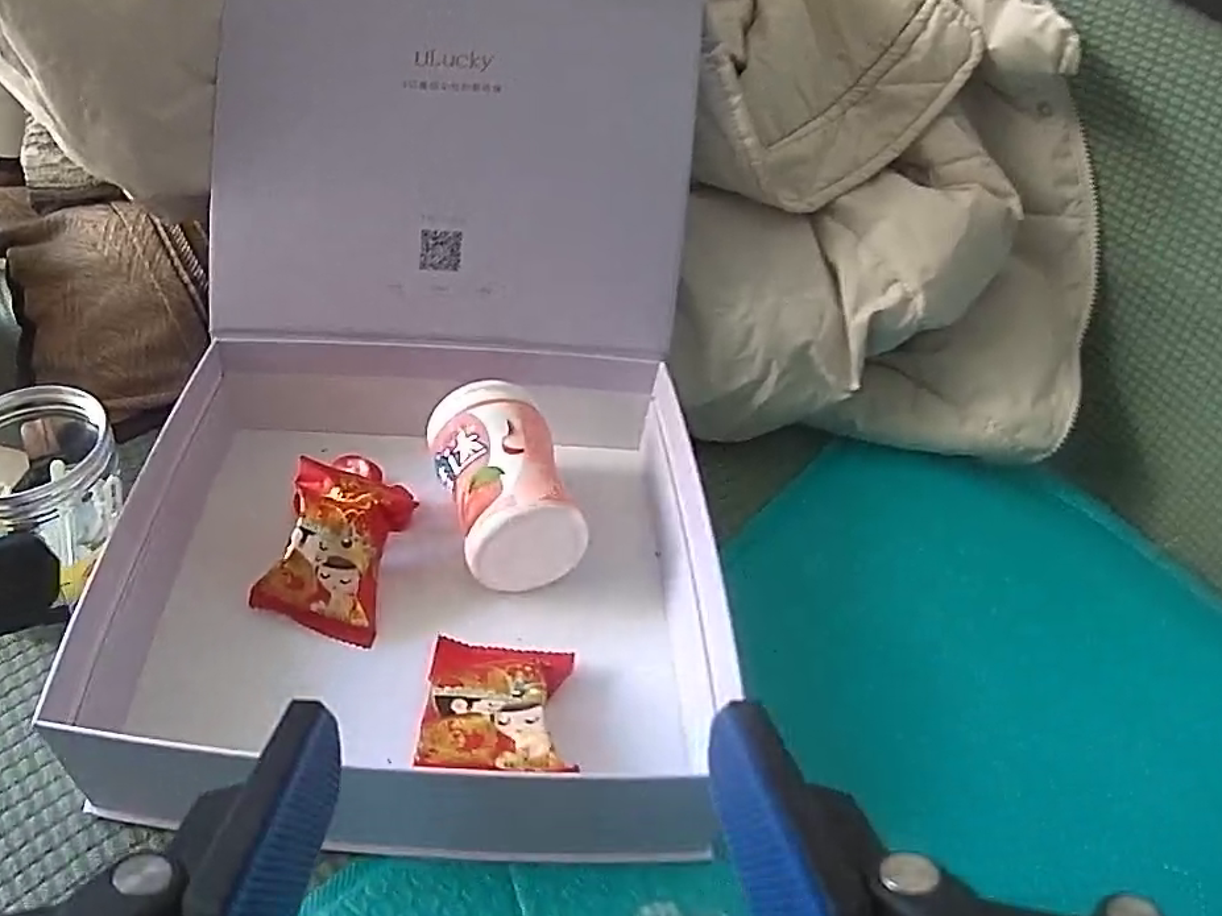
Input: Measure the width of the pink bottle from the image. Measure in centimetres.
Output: 4.5
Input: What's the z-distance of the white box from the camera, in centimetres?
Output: 22.8
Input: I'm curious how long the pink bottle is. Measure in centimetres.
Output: 9.4
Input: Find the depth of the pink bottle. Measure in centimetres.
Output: 30.9
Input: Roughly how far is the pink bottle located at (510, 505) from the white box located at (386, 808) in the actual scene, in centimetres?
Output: 12.7
